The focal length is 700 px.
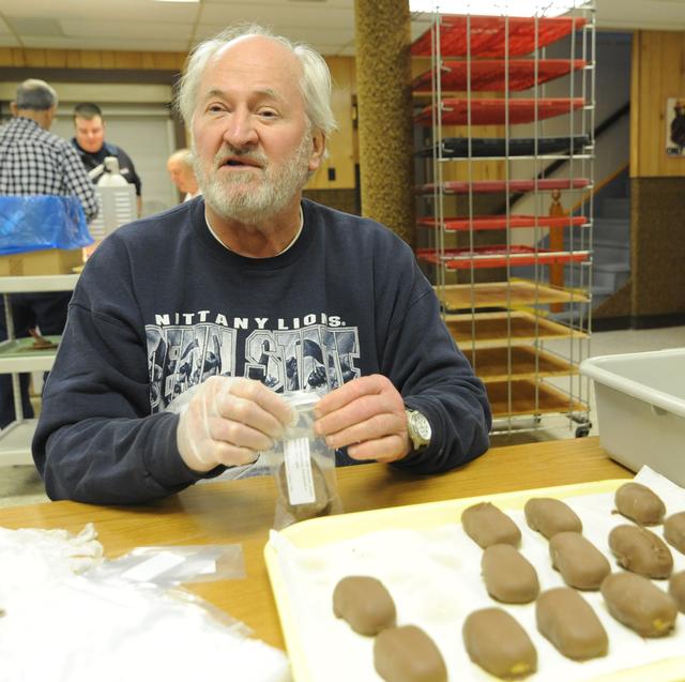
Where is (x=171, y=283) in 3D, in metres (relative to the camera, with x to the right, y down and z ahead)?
(-0.28, -0.09, 1.15)

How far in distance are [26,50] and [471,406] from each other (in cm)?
541

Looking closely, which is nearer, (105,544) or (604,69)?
(105,544)

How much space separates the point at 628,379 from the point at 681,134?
563 cm

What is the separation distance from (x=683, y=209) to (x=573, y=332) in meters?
3.72

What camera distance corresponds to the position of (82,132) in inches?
169

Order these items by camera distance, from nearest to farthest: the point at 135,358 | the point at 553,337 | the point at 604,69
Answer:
the point at 135,358, the point at 553,337, the point at 604,69

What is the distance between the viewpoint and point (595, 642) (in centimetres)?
55

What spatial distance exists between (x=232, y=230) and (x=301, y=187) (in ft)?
0.48

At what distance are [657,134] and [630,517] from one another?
18.7 ft

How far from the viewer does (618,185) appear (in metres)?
6.95

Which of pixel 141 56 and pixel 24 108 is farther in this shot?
pixel 141 56

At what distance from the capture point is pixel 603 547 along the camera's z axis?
0.73 metres

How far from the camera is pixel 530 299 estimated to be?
8.98 ft

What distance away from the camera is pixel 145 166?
5859mm

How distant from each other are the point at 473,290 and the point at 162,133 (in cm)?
397

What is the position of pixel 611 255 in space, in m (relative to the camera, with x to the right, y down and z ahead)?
(2.36, -0.75, 6.15)

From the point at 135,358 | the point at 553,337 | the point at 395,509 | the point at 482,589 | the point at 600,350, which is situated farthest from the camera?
the point at 600,350

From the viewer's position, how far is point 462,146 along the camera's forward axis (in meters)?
2.51

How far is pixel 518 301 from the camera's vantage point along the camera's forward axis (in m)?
2.72

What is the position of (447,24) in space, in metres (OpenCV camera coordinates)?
(0.37, -1.11, 2.47)

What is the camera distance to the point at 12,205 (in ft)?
8.29

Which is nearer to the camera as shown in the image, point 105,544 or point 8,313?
point 105,544
